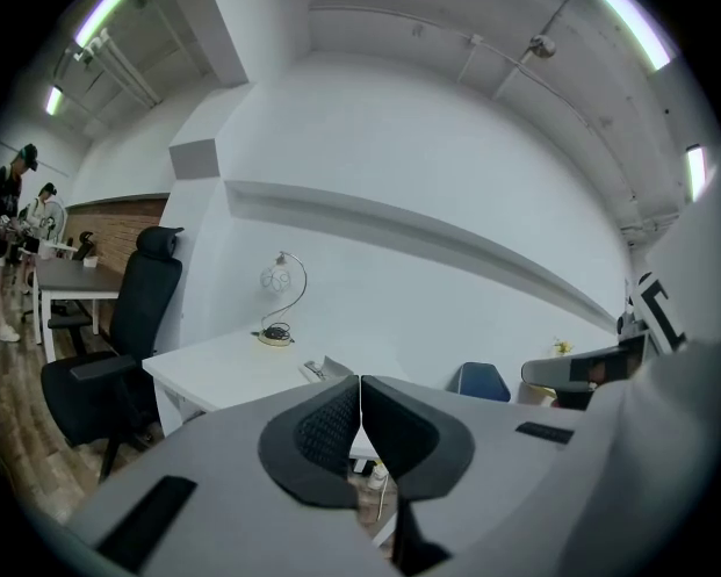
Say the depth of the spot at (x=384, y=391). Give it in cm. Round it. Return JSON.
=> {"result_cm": 8}
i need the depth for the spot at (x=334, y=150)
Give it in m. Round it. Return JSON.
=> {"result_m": 0.73}
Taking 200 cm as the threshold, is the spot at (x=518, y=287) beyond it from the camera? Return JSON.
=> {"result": false}
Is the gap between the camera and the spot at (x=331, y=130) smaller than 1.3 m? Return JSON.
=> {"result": true}
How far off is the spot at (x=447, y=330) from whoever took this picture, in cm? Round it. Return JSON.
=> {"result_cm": 87}
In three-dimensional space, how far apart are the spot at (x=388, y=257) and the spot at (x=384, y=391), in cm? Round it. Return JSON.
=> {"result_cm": 83}
